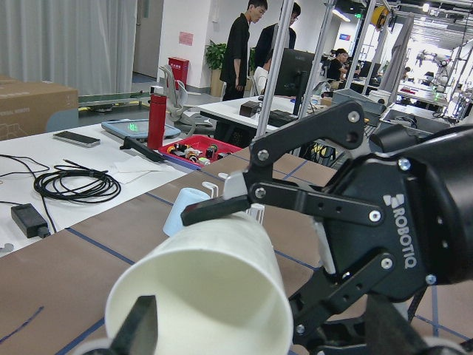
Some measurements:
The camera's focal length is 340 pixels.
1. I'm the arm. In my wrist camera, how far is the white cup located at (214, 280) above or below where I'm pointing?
0.2 cm up
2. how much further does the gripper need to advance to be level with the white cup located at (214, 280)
2.0 cm
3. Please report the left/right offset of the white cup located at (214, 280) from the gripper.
2.5 cm to the left
